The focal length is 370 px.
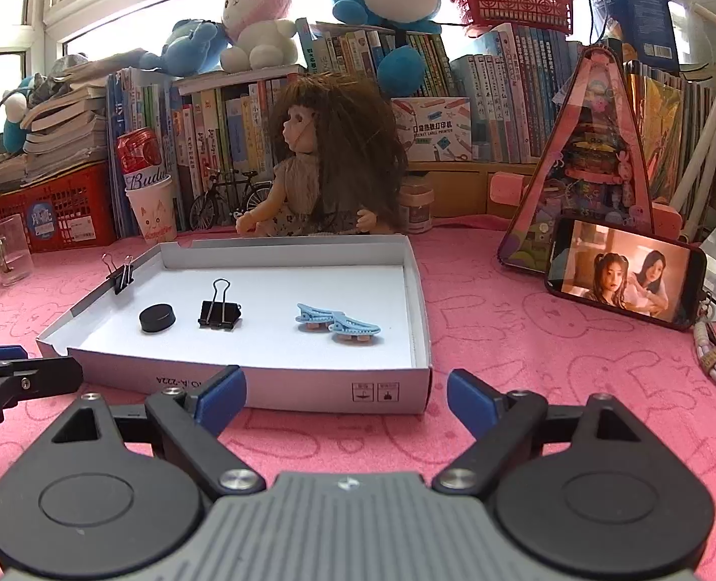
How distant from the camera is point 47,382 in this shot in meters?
0.142

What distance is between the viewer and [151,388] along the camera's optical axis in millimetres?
223

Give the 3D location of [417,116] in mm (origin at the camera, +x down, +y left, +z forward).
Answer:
(-252, -87, 503)

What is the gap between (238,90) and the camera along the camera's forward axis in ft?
1.720

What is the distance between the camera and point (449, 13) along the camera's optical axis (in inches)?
21.39

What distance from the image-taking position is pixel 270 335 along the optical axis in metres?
0.298

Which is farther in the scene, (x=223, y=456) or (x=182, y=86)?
(x=182, y=86)

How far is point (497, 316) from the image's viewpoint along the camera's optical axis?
0.312 meters

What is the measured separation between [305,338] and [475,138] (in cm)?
40.8

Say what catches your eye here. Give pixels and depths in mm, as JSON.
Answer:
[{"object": "black round disc", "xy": [156, 318], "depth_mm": 299}, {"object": "doll", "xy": [324, 171], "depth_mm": 443}, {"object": "phone", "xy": [623, 272], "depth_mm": 295}, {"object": "black binder clip", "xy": [219, 313], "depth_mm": 309}, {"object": "shallow white cardboard tray", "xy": [304, 389], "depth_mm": 211}]

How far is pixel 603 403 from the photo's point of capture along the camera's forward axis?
0.257 feet

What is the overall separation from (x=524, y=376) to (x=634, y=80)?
0.542 m

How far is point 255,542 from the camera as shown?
4.2 centimetres

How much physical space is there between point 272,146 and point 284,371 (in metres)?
0.413

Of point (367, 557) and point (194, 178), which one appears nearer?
point (367, 557)

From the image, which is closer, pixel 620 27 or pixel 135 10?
pixel 620 27

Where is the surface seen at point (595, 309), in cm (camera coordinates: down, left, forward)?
(2.0, -22.8, 31.1)

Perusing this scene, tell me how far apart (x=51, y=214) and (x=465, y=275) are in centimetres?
74.0
